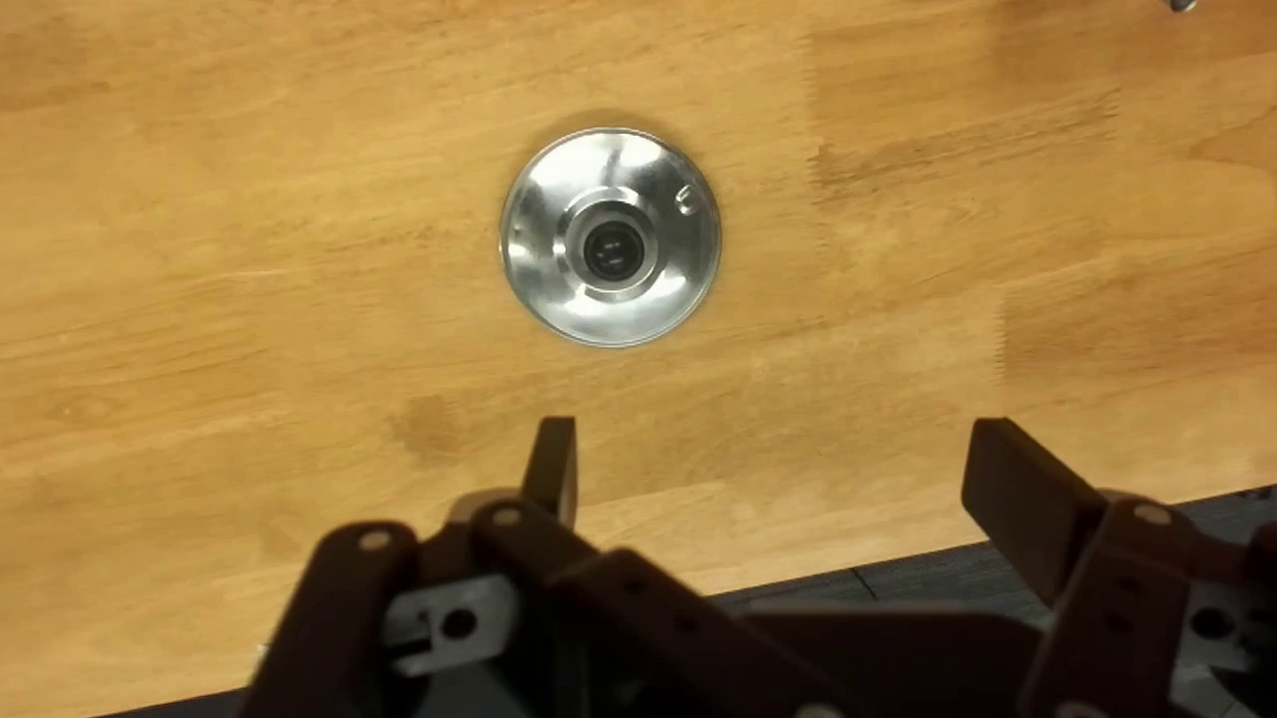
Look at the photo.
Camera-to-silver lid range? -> 297 millimetres.
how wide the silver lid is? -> 92 millimetres.
